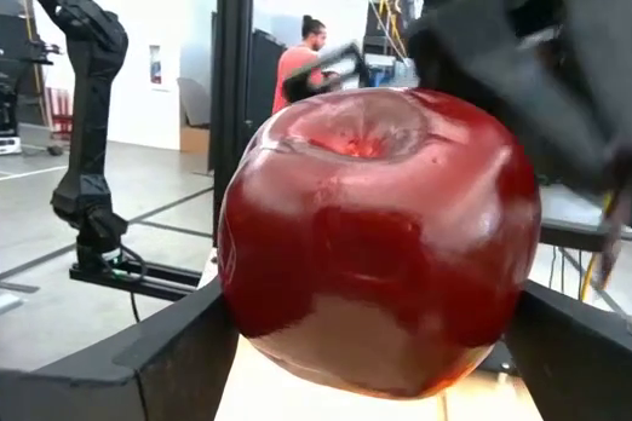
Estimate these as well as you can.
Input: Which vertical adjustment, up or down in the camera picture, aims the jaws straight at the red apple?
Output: up
